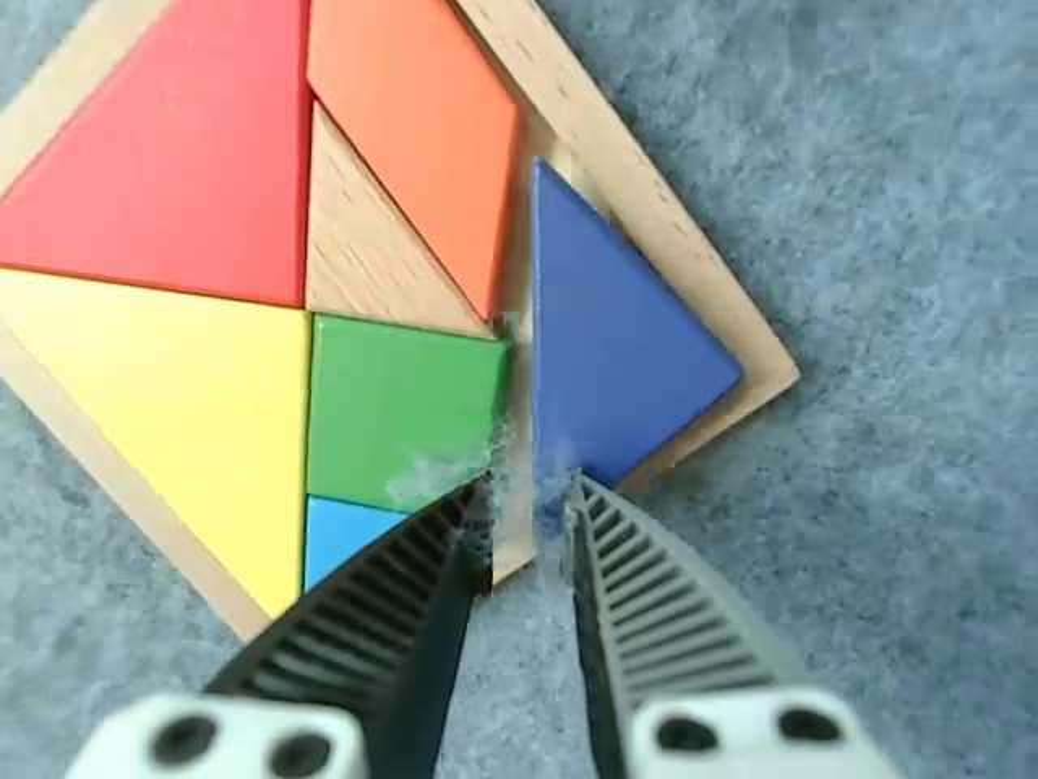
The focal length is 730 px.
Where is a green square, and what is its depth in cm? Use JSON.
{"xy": [406, 401], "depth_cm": 13.0}
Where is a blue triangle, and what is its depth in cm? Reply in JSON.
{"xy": [628, 365], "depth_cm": 12.4}
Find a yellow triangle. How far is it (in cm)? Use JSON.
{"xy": [192, 385], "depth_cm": 13.4}
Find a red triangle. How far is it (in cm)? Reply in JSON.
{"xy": [171, 185], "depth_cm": 12.5}
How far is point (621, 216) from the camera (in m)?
0.119
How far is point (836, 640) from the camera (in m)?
0.144
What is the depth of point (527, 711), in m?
0.154
